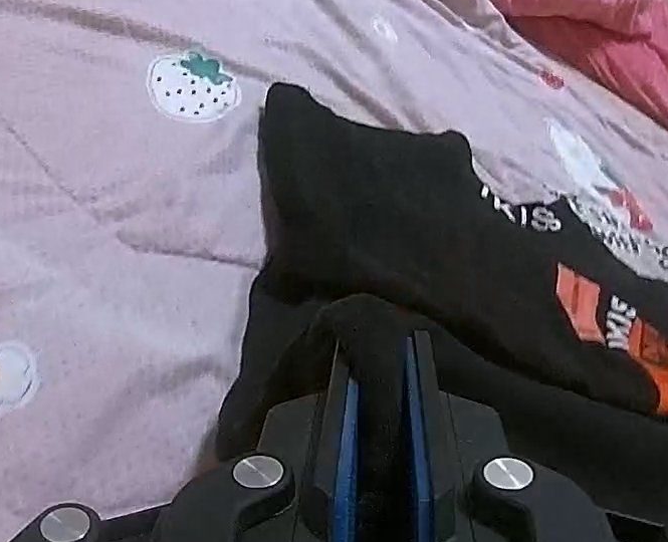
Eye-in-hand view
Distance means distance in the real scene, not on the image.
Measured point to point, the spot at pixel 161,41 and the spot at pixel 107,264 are 19.5 cm apart.
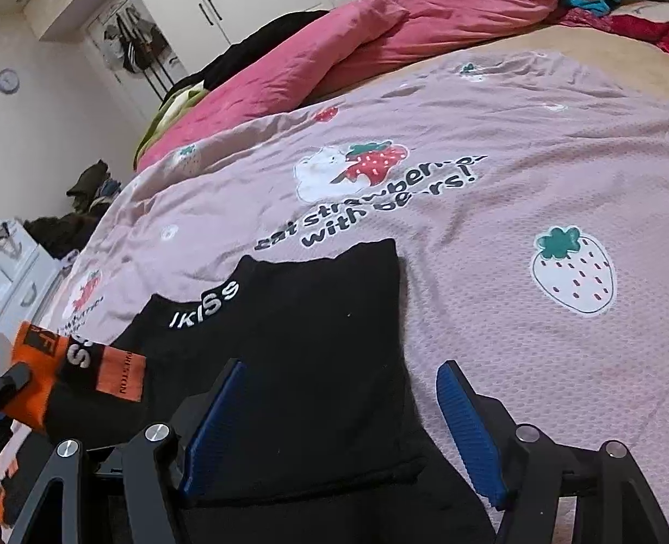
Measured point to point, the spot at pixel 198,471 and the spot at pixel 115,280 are 53.8 cm apart.
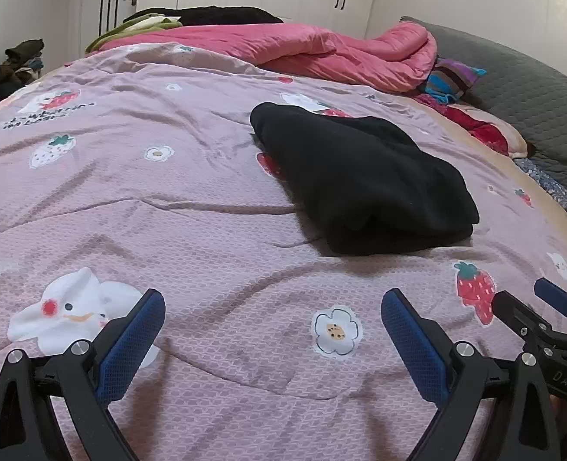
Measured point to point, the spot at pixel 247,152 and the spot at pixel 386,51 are 133.9 cm apart.
